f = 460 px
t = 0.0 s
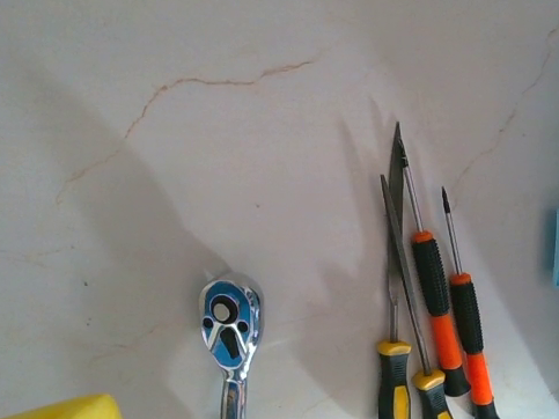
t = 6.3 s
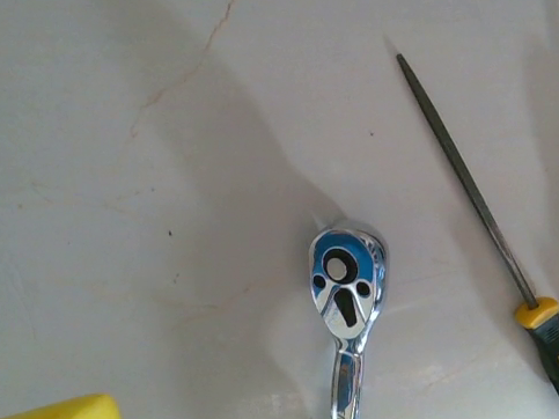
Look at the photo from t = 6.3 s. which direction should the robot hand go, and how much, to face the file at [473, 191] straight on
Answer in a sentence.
Jog 4.8 cm right and 1.6 cm up.

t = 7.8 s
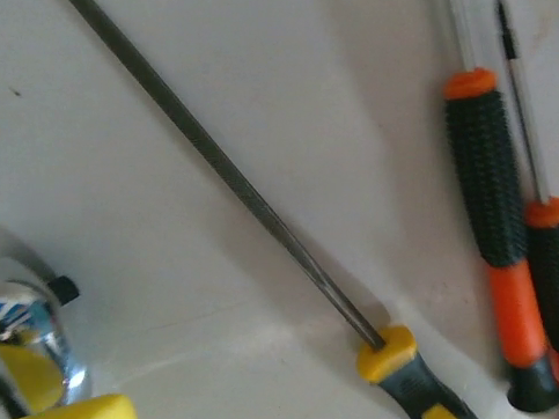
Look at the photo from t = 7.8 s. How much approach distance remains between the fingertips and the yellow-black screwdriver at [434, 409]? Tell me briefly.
Roughly 2.3 cm ahead of the tips.

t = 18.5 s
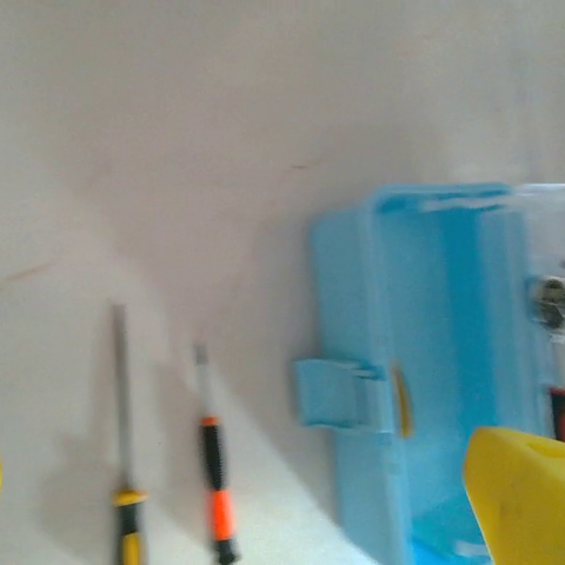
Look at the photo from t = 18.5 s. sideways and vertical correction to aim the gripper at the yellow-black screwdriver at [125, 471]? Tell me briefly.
Roughly 6.2 cm left and 15.4 cm down.

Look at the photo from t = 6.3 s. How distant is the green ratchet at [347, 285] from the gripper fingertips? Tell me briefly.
Looks like 6.5 cm.

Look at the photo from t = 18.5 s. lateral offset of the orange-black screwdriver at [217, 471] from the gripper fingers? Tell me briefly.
Estimate: 0.6 cm left.

